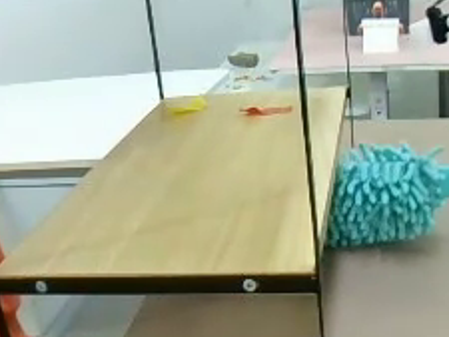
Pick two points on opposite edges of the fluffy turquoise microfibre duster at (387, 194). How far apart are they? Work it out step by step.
Physical size ≈ 10.2 cm
Opposite edges: (387, 146), (387, 242)
Size in pixels = 242 − 146 = 96 px
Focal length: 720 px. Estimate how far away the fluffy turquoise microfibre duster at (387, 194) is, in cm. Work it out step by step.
Depth = focal length × physical size / size in pixels = 720 × 10.2 / 96 = 76.5 cm
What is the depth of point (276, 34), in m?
3.605
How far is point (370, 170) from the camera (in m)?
0.727
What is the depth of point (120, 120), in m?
1.327
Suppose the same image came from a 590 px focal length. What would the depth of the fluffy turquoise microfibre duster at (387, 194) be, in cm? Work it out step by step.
Depth = focal length × physical size / size in pixels = 590 × 10.2 / 96 = 62.7 cm
